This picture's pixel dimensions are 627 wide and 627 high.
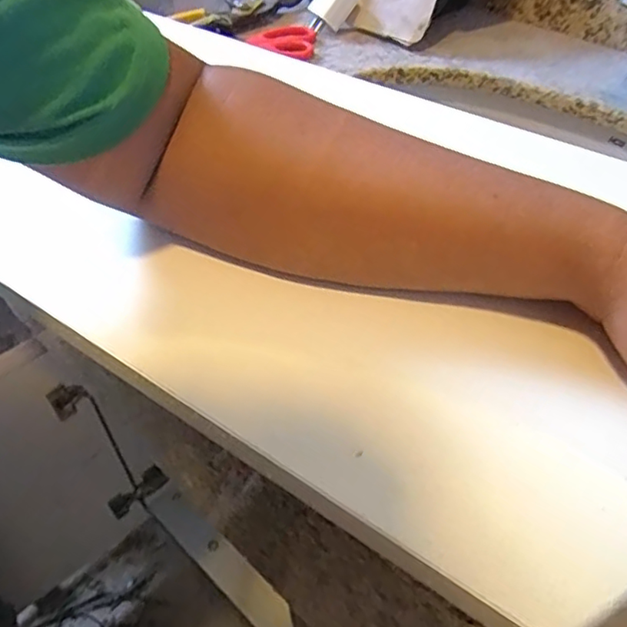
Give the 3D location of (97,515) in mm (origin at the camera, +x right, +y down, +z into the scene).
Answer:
(-346, 327, 975)

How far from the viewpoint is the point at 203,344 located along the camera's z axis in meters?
0.286

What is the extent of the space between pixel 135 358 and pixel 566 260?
199 millimetres

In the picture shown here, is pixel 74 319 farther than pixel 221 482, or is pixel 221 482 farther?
pixel 221 482

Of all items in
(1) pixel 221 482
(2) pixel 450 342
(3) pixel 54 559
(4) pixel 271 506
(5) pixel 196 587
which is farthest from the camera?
(5) pixel 196 587

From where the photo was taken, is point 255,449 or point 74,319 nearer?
point 255,449

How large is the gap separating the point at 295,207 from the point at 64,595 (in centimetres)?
111.0

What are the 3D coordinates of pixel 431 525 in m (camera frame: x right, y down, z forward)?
(0.045, 0.080, 0.216)

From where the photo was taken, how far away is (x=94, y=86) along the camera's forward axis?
25.0cm

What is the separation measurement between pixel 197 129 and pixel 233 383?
0.409 ft

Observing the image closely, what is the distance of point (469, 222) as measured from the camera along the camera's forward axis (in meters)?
0.246

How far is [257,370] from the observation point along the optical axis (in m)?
0.273

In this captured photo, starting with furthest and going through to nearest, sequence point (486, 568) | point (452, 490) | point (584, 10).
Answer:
1. point (584, 10)
2. point (452, 490)
3. point (486, 568)

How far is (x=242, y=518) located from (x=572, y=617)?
0.884ft

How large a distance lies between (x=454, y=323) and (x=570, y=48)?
0.495 meters

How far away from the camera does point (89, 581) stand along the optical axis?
1.126 meters

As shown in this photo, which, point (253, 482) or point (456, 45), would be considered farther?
point (456, 45)

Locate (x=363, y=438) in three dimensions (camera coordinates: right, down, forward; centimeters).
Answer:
(2.1, 5.2, 24.1)

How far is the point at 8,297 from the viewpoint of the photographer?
0.318m

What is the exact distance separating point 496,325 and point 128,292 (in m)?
0.190

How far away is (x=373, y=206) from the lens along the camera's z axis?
25.8cm

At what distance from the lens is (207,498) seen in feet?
1.528

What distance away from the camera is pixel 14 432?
0.776 meters
